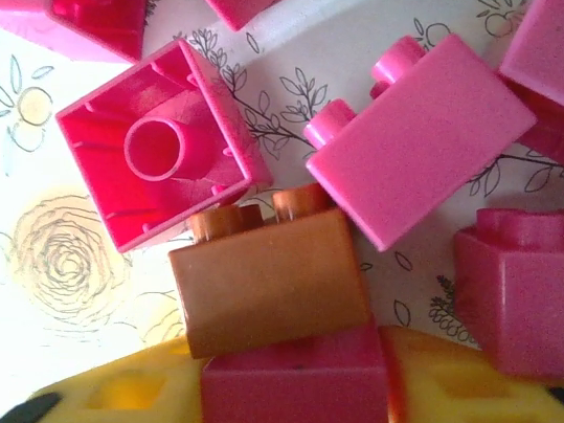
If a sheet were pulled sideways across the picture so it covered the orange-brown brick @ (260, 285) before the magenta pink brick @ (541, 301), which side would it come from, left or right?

left

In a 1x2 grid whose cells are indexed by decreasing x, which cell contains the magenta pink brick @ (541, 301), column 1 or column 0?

column 0

